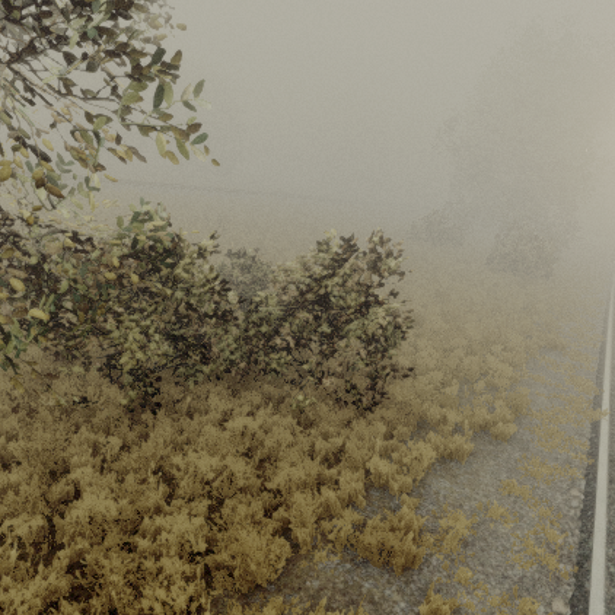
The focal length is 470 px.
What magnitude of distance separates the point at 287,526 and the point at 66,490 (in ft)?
10.2

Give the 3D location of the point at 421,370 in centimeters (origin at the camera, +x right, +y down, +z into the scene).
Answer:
(316, 176, 1234)

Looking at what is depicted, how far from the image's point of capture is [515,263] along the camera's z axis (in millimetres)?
29622

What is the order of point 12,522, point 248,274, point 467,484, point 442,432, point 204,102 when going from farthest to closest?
point 248,274 → point 442,432 → point 467,484 → point 12,522 → point 204,102

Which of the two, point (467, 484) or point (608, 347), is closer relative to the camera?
point (467, 484)

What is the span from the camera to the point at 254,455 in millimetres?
8051

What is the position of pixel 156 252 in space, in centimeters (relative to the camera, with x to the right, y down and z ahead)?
(-224, -79, 750)

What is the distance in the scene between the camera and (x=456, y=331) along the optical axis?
14713 millimetres

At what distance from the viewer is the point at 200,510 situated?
6.37 meters

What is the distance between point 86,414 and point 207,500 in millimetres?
2931

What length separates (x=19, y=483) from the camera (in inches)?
259

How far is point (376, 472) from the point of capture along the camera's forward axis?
24.4ft

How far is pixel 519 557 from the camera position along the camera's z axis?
6.18 meters

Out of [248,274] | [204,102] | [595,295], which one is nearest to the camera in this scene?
[204,102]

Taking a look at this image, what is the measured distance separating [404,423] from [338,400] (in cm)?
157

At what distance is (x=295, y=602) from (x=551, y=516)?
4613 millimetres

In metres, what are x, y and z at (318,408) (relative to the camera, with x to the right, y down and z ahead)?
(0.25, 2.01, 9.00)

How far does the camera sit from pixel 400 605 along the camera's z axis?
526cm
